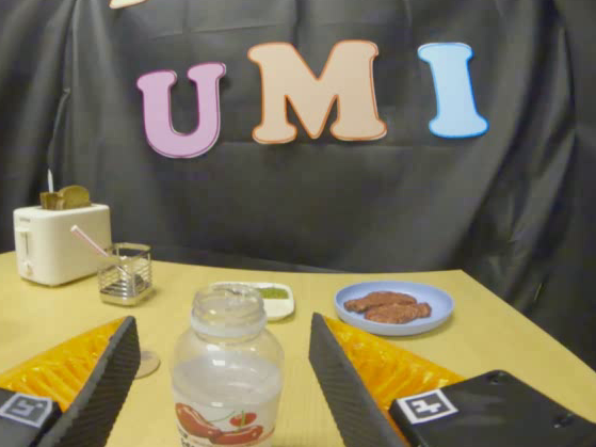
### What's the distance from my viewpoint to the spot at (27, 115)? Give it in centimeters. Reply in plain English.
The spot at (27, 115) has a depth from the camera of 93.3 centimeters.

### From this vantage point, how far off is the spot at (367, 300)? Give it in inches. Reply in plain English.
From where the picture was taken, the spot at (367, 300) is about 22.6 inches away.

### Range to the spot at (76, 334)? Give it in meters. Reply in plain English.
The range from the camera to the spot at (76, 334) is 0.398 meters.

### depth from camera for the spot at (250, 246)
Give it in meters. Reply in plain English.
The range from the camera to the spot at (250, 246) is 0.983 meters.

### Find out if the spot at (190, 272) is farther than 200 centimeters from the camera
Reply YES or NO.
NO

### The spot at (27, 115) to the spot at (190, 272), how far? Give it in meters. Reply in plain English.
Measured point to point, the spot at (27, 115) and the spot at (190, 272) are 0.961 meters apart.

